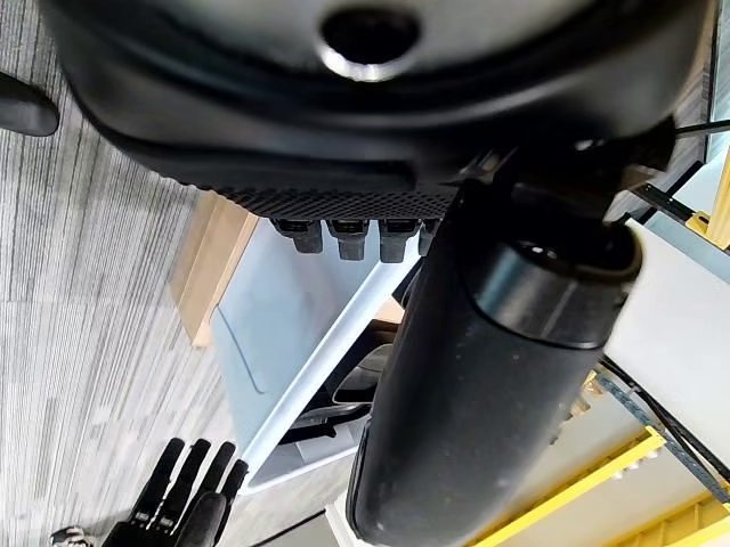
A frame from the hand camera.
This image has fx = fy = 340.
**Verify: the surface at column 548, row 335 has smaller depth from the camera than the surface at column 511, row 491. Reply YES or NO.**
YES

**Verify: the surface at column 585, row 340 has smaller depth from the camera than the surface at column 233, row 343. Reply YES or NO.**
YES

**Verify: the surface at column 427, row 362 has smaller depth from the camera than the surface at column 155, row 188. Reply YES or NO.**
YES

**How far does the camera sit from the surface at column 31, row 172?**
Close to 53.0 cm.

